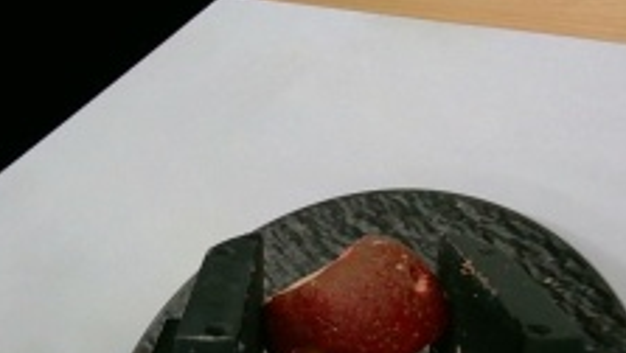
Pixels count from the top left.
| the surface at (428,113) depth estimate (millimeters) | 362 |
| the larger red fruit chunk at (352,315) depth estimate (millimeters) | 87 |
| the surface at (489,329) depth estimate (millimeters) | 77 |
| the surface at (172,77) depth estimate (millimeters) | 525 |
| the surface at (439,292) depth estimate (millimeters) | 92 |
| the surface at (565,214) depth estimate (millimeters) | 274 |
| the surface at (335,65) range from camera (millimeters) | 439 |
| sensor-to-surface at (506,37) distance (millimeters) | 386 |
